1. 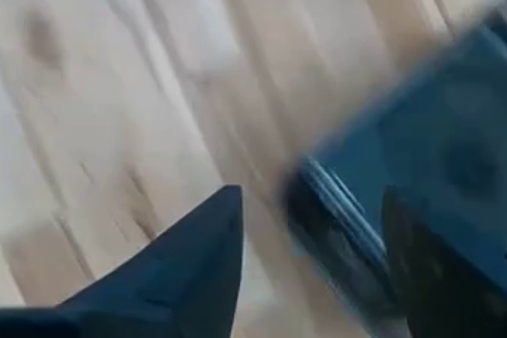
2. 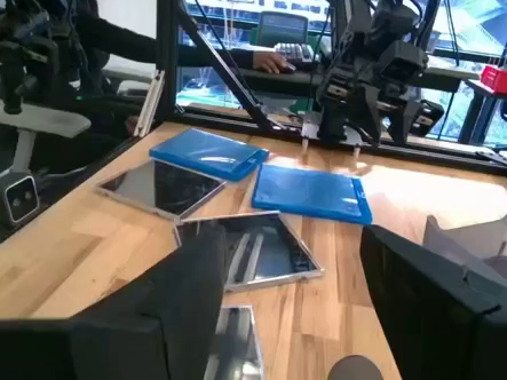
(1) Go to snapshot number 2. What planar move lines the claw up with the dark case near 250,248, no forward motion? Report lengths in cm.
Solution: 1.9 to the left, 17.4 down
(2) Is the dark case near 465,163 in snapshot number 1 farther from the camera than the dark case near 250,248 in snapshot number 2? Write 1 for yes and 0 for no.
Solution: 0
